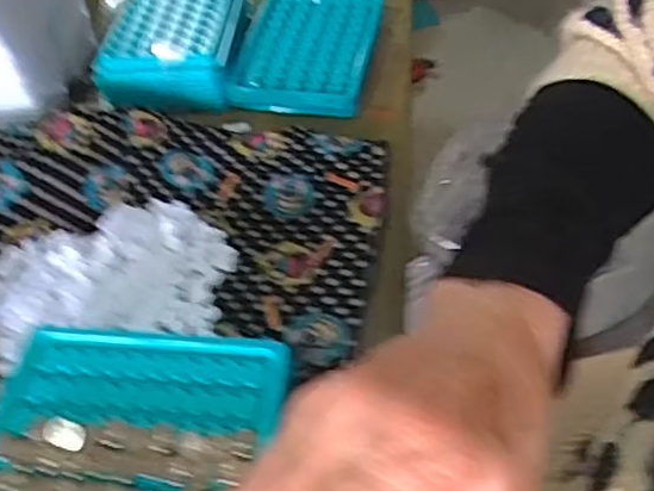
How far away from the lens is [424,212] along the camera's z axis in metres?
1.123

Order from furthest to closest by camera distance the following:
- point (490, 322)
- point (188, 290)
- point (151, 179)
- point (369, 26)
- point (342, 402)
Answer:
point (369, 26), point (151, 179), point (188, 290), point (490, 322), point (342, 402)

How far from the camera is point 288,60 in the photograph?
52.9 cm

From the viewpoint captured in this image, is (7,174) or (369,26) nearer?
(7,174)

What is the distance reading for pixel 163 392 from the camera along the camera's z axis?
13.64 inches

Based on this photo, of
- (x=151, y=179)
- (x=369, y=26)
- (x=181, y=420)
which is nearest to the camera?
(x=181, y=420)

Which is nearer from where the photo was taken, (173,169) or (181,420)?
(181,420)

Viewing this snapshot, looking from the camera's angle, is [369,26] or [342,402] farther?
[369,26]

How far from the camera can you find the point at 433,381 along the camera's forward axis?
0.229 meters

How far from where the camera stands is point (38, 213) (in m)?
0.442

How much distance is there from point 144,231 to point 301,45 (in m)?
0.196

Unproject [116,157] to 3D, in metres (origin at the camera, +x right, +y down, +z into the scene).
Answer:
(-0.138, -0.058, 0.463)

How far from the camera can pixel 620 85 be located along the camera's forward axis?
34.1 centimetres

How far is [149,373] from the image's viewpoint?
0.353 m

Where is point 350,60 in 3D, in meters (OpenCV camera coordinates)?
(0.017, -0.138, 0.519)

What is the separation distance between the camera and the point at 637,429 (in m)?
0.372

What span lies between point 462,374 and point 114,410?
17.8 cm

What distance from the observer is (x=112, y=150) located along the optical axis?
1.519ft

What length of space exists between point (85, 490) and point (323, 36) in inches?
14.16

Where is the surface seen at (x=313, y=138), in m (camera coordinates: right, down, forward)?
(-0.010, -0.074, 0.482)

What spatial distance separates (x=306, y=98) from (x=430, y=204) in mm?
645

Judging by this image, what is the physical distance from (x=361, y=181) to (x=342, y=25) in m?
0.160

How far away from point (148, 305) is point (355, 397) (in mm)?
215
